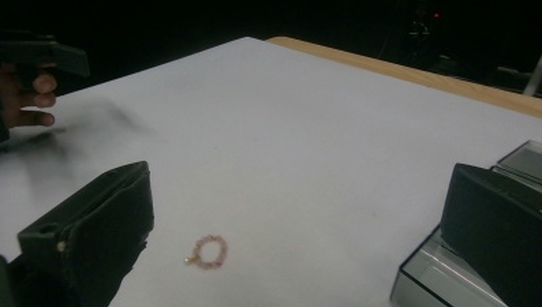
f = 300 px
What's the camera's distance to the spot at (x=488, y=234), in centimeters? 7.3 centimeters
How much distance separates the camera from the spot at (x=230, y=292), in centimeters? 19.3 centimeters
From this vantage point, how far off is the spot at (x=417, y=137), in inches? 12.5 inches
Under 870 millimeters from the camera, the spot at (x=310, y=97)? Yes
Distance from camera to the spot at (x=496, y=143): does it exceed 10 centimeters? Yes
